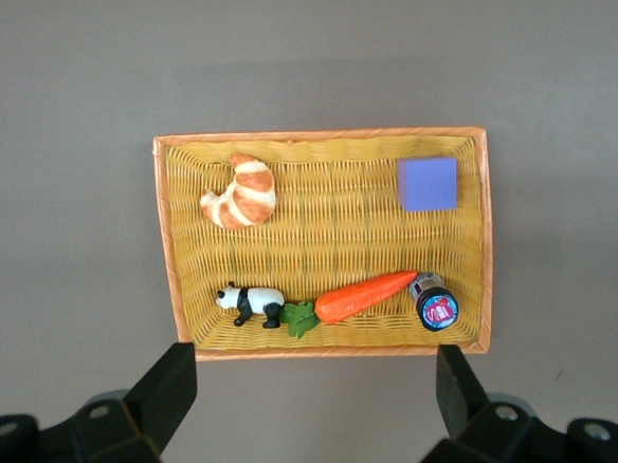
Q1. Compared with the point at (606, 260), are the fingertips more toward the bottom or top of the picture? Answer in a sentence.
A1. The fingertips are closer to the bottom edge than the point at (606, 260).

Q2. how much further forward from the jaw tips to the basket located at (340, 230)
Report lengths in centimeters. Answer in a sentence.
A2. Measured along the approach axis, the fingertips are short of the basket located at (340, 230) by 39.2 cm.

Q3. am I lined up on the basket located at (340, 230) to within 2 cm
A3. yes

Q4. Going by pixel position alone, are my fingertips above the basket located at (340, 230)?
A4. No.

